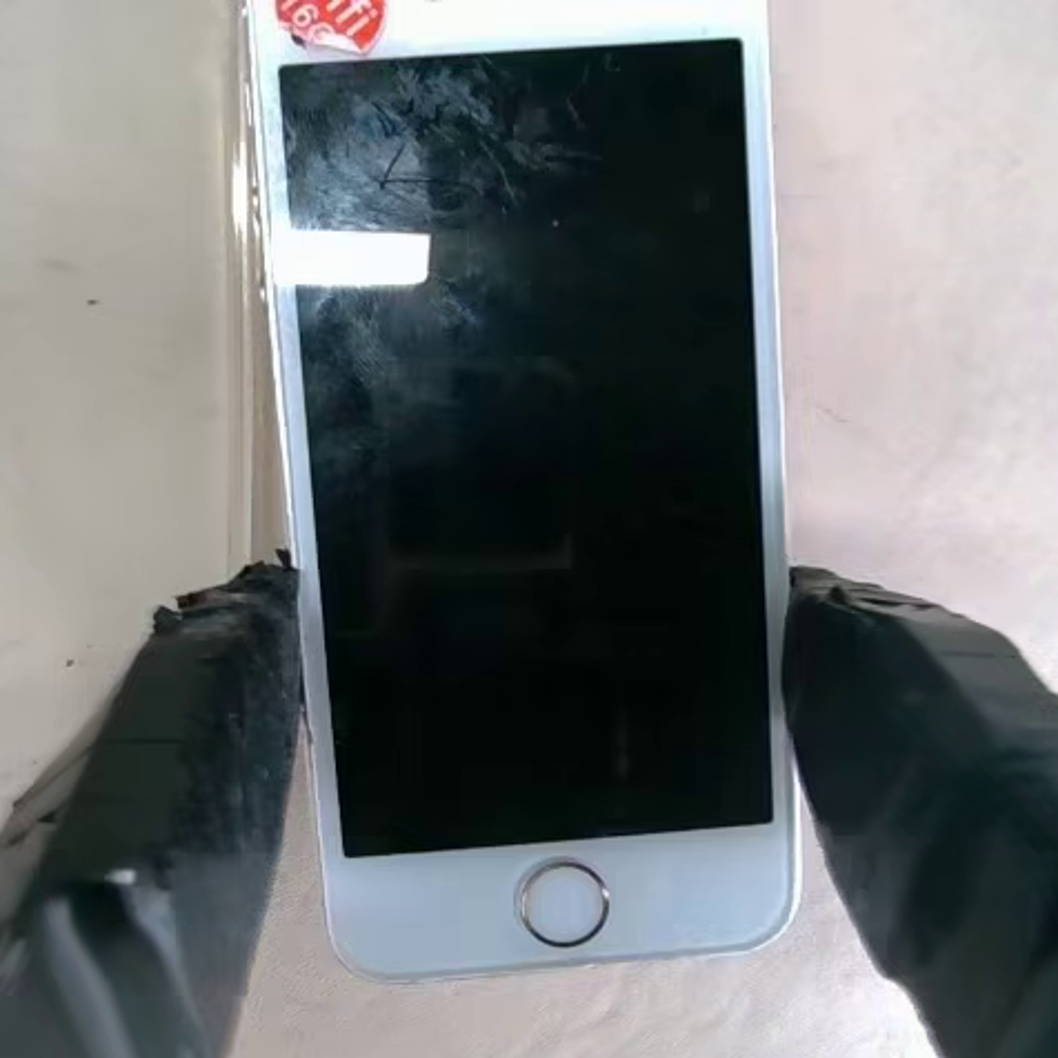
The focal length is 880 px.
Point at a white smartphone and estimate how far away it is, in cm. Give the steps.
Pixel: (525, 443)
Edges: (287, 491), (782, 471)
Size in the image = √((782 − 287)² + (491 − 471)²) = 495 px
True size ≈ 5.2 cm
Depth = focal length × true size ÷ size in the image = 880 × 5.2 ÷ 495 = 9.2 cm
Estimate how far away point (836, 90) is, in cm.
10.7
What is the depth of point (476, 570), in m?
0.092
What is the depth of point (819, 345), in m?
0.110
